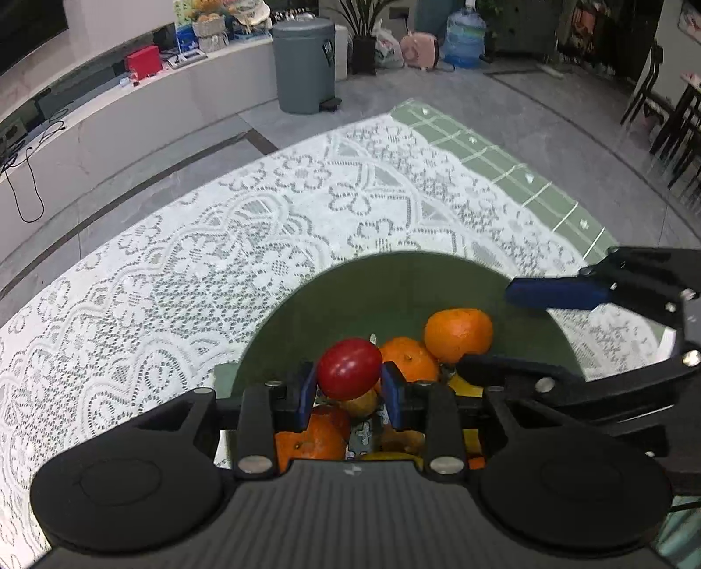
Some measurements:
### which of point (x=367, y=349) and point (x=412, y=252) does the camera see from farther away
Answer in a sentence.
Looking at point (x=367, y=349) and point (x=412, y=252), the one further back is point (x=412, y=252).

### which of point (x=246, y=30) and point (x=351, y=321) does the camera see from farther away
Answer in a sentence.
Looking at point (x=246, y=30) and point (x=351, y=321), the one further back is point (x=246, y=30).

### which of point (x=150, y=272) and point (x=385, y=427) does the camera see from farther away
Answer in a sentence.
Looking at point (x=150, y=272) and point (x=385, y=427), the one further back is point (x=150, y=272).

